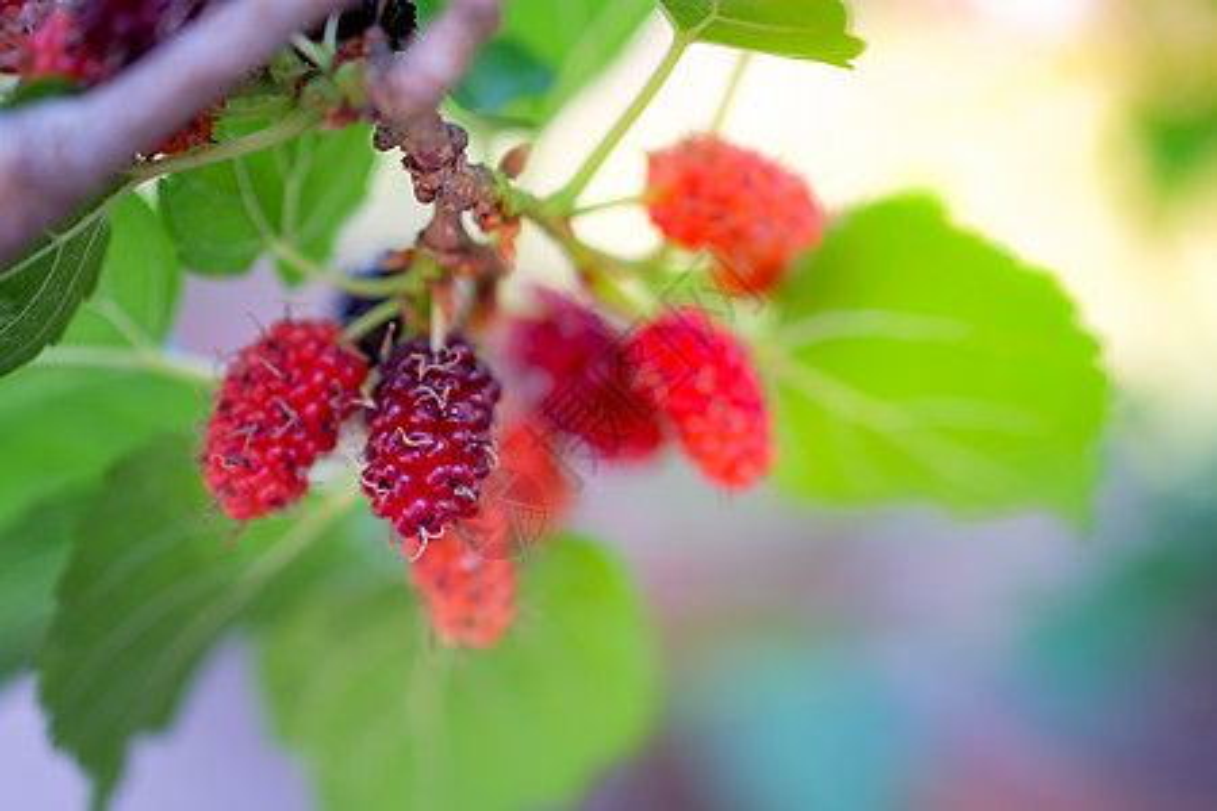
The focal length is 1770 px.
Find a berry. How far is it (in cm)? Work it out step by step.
Pixel: (490, 544)
Opposite edges: (442, 639), (544, 439)
Size in pixels = √((544 − 442)² + (639 − 439)²) = 225 px
Physical size ≈ 2.9 cm
Depth = focal length × physical size ÷ size in pixels = 1770 × 2.9 ÷ 225 = 22.8 cm
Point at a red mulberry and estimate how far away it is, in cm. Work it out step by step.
Pixel: (431, 436)
Opposite edges: (415, 536), (452, 339)
Size in pixels = √((452 − 415)² + (536 − 339)²) = 200 px
Physical size ≈ 2.3 cm
Depth = focal length × physical size ÷ size in pixels = 1770 × 2.3 ÷ 200 = 20.4 cm
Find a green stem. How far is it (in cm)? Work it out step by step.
Pixel: (228, 147)
Opposite edges: (131, 177), (320, 117)
Size in pixels = √((320 − 131)² + (177 − 117)²) = 198 px
Physical size ≈ 2.0 cm
Depth = focal length × physical size ÷ size in pixels = 1770 × 2.0 ÷ 198 = 17.9 cm
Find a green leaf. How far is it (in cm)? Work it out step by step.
Pixel: (934, 371)
Opposite edges: (782, 293), (1099, 460)
Size in pixels = √((1099 − 782)² + (460 − 293)²) = 358 px
Physical size ≈ 5.3 cm
Depth = focal length × physical size ÷ size in pixels = 1770 × 5.3 ÷ 358 = 26.2 cm
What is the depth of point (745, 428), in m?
0.23
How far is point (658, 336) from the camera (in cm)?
23.3
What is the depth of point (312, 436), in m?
0.21
